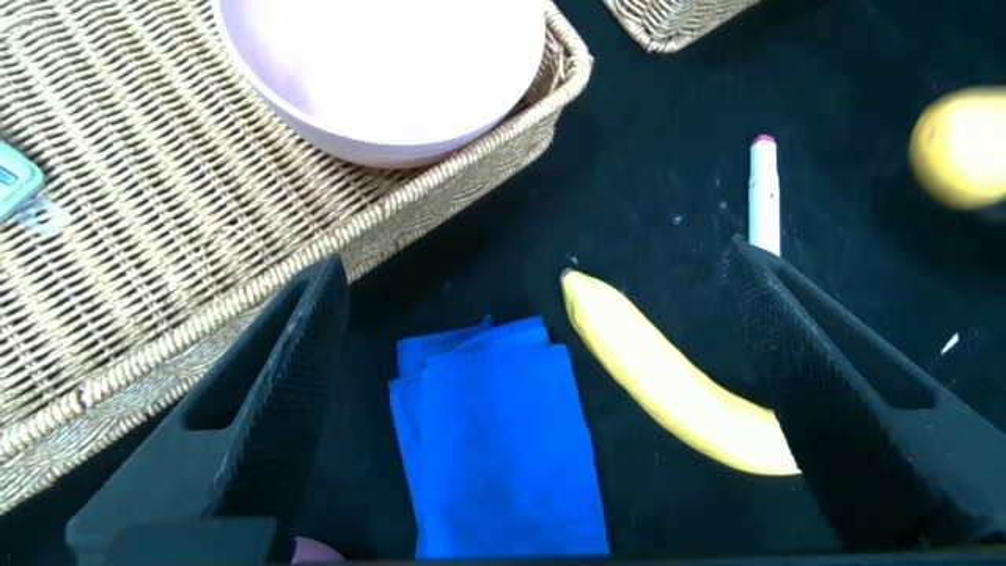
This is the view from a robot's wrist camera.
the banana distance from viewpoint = 26.6 cm.
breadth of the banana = 3.6 cm.
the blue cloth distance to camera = 23.3 cm.
